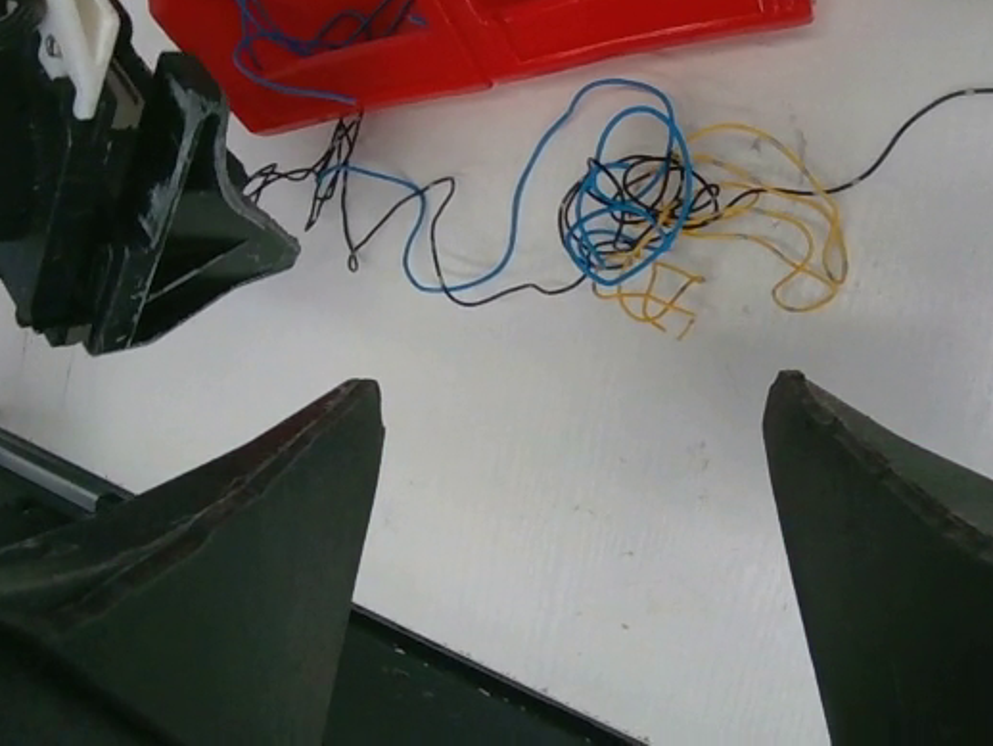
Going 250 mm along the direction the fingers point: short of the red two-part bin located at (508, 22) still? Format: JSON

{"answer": false}

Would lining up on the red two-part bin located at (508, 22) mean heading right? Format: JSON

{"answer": false}

